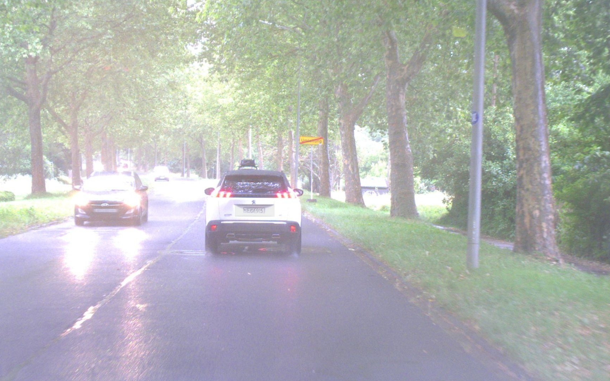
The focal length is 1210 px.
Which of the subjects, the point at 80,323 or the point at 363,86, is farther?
the point at 363,86

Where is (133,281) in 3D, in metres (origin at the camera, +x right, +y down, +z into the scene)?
(-2.27, 1.20, 16.07)

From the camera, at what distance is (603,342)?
32.9 ft

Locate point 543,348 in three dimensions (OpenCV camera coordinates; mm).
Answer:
(1942, 1276, 9901)

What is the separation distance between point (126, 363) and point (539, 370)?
3182mm

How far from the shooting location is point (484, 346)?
35.9ft

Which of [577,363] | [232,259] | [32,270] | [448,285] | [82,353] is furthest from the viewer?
[232,259]

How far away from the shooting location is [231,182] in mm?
21143

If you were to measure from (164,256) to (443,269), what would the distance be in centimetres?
590

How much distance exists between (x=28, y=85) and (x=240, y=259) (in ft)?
132

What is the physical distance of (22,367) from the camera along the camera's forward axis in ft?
30.9

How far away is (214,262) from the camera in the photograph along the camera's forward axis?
21.1 metres

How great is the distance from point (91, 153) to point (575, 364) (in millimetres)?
64170

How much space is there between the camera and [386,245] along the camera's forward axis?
23.1 meters

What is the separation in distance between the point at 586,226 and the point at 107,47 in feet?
91.2

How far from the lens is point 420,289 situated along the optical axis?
15802mm

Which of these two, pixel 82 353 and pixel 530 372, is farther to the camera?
pixel 82 353

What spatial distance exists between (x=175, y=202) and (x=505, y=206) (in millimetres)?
28620

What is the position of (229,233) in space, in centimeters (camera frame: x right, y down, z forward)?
(-132, 74, 2112)

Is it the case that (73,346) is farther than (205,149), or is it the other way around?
(205,149)

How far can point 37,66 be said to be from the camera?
5895 centimetres

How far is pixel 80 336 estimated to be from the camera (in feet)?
36.2

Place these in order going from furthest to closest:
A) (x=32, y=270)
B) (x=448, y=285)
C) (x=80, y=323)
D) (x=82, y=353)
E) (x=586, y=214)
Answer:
(x=586, y=214) → (x=32, y=270) → (x=448, y=285) → (x=80, y=323) → (x=82, y=353)
